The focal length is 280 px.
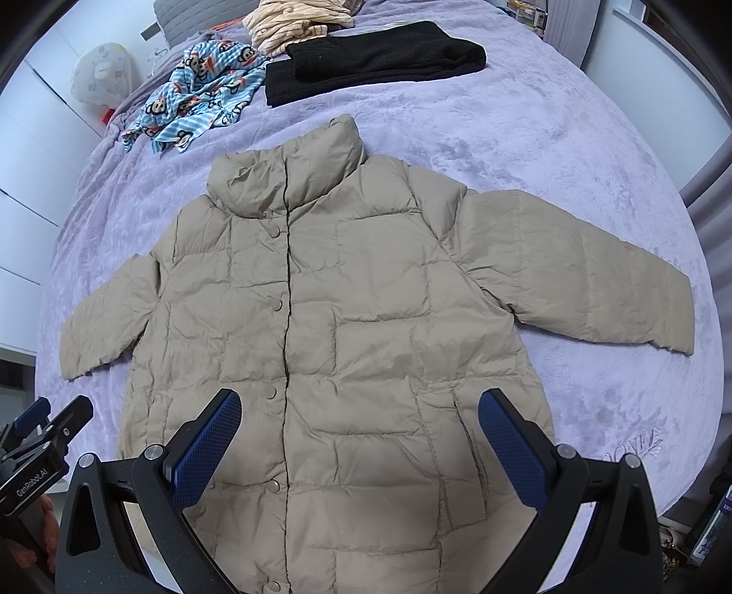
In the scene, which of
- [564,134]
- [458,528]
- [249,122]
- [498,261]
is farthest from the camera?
[249,122]

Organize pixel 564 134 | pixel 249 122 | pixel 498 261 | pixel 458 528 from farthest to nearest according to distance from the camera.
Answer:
pixel 249 122
pixel 564 134
pixel 498 261
pixel 458 528

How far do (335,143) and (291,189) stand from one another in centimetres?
8.3

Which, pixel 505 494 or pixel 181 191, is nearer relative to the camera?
pixel 505 494

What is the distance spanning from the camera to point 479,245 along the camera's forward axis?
27.9cm

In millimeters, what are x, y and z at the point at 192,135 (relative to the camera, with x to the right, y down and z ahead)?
(-374, -406, 471)

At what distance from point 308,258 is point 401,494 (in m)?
0.281

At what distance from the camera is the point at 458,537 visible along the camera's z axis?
194mm

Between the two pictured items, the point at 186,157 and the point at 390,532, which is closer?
the point at 390,532

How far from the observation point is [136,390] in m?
0.315

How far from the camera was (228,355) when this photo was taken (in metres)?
0.315

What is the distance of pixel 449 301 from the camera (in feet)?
0.908

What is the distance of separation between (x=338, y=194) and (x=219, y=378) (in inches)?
10.61

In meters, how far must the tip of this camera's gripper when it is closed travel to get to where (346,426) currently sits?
0.153

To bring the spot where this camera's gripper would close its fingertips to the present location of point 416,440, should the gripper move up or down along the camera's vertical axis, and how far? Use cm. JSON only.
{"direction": "down", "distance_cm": 8.7}

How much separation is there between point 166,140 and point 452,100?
61.5cm

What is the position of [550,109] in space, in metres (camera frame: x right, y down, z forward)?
(0.385, -0.402, 0.346)

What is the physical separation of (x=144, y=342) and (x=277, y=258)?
24.8 centimetres

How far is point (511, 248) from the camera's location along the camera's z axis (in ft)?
0.890

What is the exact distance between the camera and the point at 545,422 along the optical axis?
0.727ft

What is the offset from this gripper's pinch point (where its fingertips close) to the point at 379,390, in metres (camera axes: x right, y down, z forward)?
(0.023, 0.043, 0.144)

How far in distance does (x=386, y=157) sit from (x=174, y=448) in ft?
1.250

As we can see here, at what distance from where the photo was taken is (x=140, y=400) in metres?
0.305

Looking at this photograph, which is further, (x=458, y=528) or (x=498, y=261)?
(x=498, y=261)

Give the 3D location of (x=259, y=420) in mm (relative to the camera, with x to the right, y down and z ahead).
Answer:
(-104, 118, 277)

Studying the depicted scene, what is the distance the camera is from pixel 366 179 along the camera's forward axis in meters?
0.324

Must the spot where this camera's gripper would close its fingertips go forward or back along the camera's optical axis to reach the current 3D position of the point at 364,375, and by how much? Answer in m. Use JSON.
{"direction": "forward", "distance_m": 0.152}
